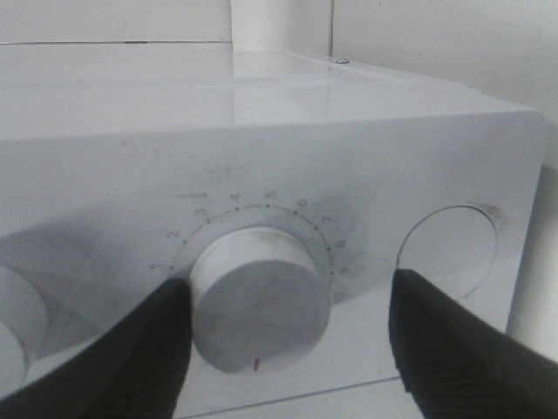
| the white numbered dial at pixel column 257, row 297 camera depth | 10.9 cm |
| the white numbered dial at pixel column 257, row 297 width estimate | 3.6 cm |
